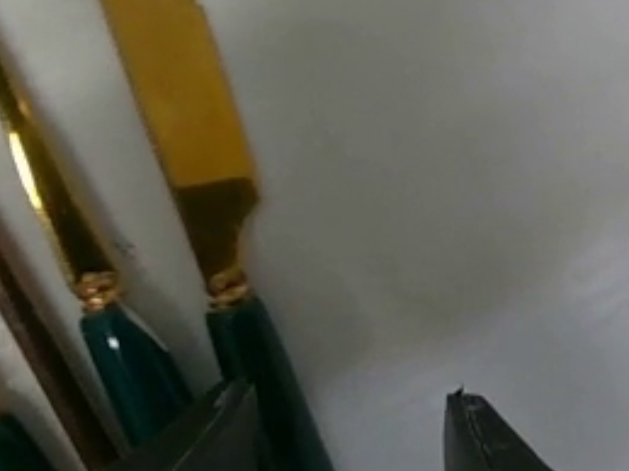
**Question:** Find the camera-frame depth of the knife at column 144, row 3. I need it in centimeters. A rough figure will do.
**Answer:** 15 centimeters

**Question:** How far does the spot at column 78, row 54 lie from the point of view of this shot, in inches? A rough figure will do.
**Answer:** 6 inches

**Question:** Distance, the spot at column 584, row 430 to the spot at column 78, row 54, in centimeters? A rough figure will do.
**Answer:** 12 centimeters

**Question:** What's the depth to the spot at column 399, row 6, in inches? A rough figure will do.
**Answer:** 6 inches

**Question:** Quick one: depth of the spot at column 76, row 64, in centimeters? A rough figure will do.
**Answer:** 15 centimeters

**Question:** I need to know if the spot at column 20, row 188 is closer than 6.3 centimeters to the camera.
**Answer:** nope

